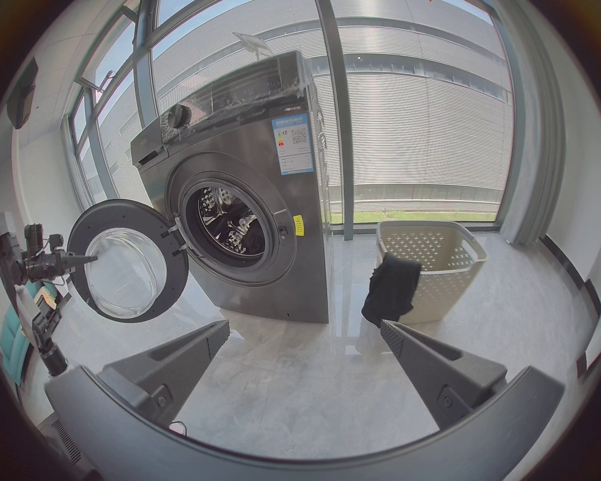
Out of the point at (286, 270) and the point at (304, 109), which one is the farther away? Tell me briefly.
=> The point at (286, 270), by depth.
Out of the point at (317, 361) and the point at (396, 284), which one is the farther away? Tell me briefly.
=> The point at (317, 361), by depth.
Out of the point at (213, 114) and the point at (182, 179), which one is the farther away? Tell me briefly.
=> The point at (182, 179), by depth.
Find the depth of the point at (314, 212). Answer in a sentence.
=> It's about 35.4 cm away.
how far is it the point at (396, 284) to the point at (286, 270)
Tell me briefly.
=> Estimated: 32.1 cm.
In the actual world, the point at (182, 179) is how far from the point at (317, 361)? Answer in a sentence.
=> It's about 75.0 cm.
